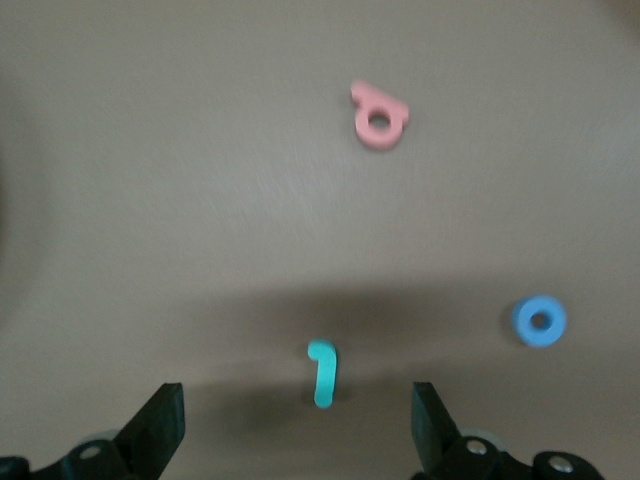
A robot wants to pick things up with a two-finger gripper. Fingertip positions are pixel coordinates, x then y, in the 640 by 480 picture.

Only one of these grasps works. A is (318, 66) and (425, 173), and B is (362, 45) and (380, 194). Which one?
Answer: A

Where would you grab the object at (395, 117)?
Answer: [[308, 89], [441, 144]]

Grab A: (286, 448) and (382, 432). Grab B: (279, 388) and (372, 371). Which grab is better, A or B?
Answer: B

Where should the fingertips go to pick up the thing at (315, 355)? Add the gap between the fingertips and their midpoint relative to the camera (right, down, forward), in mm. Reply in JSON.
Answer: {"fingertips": [[289, 372], [357, 369]], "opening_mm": 35, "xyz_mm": [0, 66, 200]}

